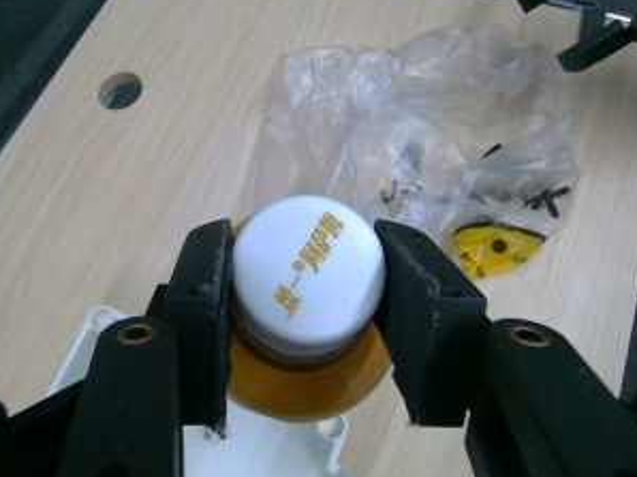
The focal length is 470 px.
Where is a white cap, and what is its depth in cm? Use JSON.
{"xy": [308, 272], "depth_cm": 9.1}
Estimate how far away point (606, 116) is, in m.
0.426
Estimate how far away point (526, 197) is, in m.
0.373
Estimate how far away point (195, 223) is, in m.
0.434
